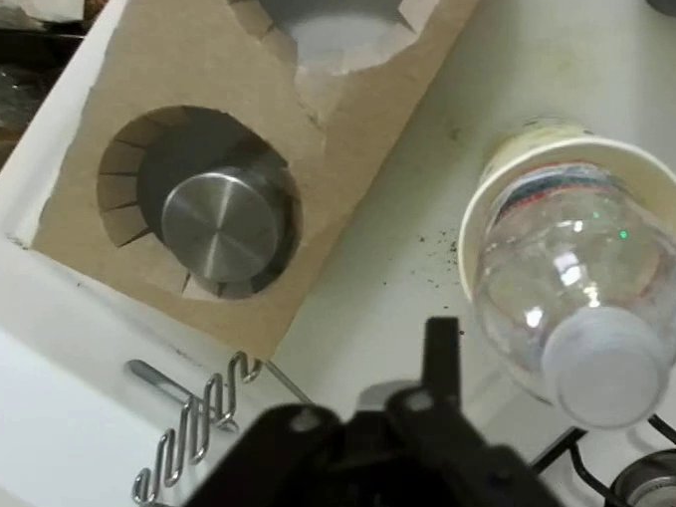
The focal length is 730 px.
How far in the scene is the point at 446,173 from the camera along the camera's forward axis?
36.9 centimetres

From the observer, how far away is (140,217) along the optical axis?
326 mm

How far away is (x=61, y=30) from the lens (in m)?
0.590

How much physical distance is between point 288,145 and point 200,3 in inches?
2.28

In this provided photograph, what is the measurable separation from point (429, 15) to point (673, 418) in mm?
354

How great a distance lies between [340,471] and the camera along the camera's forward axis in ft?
0.371

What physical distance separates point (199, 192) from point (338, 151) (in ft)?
0.180

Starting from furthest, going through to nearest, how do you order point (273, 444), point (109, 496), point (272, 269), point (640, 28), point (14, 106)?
point (14, 106) → point (109, 496) → point (640, 28) → point (272, 269) → point (273, 444)

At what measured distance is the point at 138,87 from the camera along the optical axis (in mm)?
290

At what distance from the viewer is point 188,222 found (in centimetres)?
29.5

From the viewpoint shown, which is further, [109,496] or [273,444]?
[109,496]

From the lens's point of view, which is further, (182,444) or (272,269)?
(182,444)

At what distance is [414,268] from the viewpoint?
39.1 cm

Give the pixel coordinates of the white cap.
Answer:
[605,368]

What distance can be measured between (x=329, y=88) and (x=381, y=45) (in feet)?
0.086

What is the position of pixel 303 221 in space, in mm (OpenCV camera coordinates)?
(-13, -13, 302)

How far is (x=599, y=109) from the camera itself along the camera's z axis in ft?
1.137

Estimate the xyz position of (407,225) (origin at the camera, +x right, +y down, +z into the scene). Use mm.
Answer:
(37, -15, 382)
